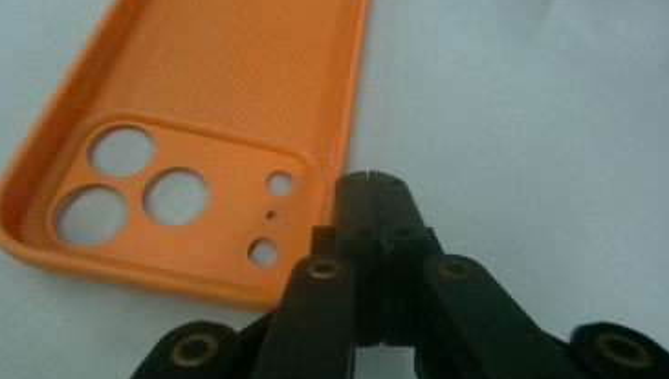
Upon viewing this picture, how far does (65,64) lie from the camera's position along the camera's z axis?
0.117 meters

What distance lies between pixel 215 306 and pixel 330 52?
0.091m

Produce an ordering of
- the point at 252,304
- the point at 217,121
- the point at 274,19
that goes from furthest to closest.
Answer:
the point at 274,19
the point at 217,121
the point at 252,304

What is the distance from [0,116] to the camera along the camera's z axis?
10.7 cm

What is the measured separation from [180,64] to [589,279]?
140 mm

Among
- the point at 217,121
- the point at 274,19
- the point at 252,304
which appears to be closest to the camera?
the point at 252,304

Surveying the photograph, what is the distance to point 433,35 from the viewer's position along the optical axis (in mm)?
151

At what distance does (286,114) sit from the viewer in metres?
0.123

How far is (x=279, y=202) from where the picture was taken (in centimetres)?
10.3

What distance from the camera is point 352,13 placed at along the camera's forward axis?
0.146 metres

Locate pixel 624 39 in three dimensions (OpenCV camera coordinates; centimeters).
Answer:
(12.7, -6.6, 17.4)

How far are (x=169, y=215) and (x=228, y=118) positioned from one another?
0.033m

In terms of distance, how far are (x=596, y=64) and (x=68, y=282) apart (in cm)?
19.9

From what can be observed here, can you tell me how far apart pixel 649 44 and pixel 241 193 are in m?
0.191

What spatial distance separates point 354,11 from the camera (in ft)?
0.481

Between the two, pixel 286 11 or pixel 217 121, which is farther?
pixel 286 11

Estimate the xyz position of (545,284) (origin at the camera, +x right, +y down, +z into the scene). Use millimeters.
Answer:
(63, 29, 120)

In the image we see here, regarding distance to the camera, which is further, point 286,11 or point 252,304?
point 286,11

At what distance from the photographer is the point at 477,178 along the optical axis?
0.130m

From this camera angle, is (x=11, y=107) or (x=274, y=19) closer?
(x=11, y=107)

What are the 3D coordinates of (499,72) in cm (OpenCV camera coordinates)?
(6.2, -4.5, 15.0)

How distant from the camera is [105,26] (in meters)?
0.116

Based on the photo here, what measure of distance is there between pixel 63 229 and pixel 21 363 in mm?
31
